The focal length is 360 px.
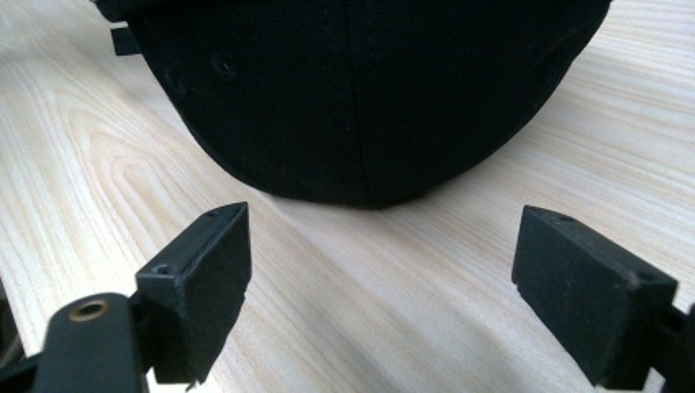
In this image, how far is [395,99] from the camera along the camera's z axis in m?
0.098

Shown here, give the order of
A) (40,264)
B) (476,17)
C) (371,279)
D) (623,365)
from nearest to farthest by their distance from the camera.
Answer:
(623,365) → (476,17) → (371,279) → (40,264)

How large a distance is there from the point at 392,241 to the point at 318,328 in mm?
44

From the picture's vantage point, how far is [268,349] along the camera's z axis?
0.125m

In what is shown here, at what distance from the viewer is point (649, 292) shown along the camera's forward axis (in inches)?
2.40

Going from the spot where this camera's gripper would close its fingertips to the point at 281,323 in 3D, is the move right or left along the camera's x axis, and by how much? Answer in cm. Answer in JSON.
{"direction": "left", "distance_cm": 3.3}

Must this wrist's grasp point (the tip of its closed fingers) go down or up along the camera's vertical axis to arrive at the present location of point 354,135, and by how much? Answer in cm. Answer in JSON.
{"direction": "up", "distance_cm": 2.5}

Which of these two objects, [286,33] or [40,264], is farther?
[40,264]

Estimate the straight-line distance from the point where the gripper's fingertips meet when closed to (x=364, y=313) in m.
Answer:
0.039

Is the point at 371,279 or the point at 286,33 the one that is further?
the point at 371,279

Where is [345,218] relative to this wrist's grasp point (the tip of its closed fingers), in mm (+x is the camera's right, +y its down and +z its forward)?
(-10, 3, 42)

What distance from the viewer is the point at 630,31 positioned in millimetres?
204

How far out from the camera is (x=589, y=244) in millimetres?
72

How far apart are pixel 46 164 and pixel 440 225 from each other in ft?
0.764

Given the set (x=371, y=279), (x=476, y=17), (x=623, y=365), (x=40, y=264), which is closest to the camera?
(x=623, y=365)

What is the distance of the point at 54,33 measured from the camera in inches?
13.70

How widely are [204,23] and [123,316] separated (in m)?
0.073

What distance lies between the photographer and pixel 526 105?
0.125 meters

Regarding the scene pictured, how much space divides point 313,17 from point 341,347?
4.01 inches

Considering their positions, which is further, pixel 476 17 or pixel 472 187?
pixel 472 187

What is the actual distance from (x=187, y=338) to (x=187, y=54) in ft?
0.250

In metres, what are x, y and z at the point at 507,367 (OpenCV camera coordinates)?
(0.050, 0.053, 0.110)

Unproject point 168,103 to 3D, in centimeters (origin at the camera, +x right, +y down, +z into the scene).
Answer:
(-11.8, -6.1, 23.5)

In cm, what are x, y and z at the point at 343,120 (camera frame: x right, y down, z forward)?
(-0.1, -2.2, 10.3)

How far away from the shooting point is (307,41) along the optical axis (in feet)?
0.289

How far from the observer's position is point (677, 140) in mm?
154

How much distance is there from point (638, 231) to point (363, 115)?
0.114 m
